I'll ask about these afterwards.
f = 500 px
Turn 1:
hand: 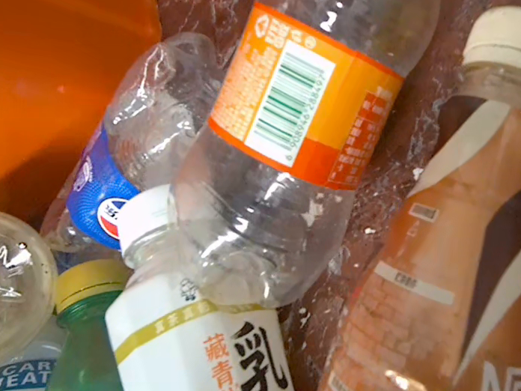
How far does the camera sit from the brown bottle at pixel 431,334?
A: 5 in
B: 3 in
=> A: 5 in
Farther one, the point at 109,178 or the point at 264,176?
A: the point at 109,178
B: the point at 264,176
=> A: the point at 109,178
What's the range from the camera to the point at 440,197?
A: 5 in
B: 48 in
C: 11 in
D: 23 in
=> A: 5 in
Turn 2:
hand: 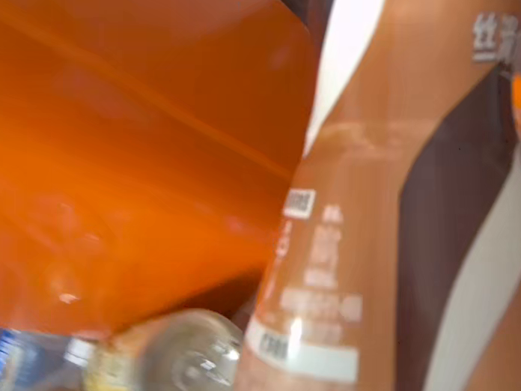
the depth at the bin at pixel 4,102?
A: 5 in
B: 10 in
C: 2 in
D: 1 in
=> B: 10 in
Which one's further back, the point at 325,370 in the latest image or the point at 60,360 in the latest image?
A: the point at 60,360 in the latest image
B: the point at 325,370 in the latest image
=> A: the point at 60,360 in the latest image
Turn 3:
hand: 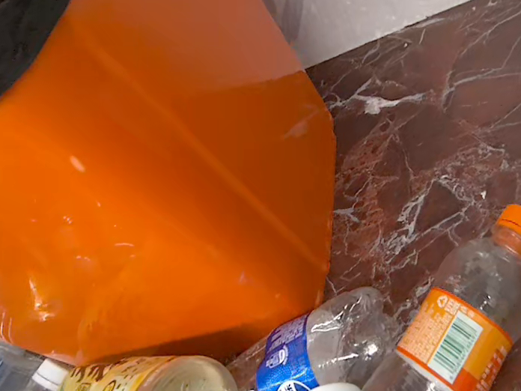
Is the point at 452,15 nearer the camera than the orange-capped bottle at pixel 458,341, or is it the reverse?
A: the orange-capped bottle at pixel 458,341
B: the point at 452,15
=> A: the orange-capped bottle at pixel 458,341
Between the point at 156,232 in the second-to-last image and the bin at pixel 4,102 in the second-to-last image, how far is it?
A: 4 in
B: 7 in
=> A: 4 in
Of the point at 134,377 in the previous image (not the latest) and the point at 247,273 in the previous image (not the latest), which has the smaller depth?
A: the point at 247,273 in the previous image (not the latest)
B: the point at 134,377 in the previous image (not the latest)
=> B: the point at 134,377 in the previous image (not the latest)
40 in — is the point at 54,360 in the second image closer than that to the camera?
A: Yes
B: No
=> A: Yes
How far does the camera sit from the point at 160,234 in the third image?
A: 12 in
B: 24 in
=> A: 12 in
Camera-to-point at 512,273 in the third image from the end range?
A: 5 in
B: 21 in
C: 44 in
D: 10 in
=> A: 5 in
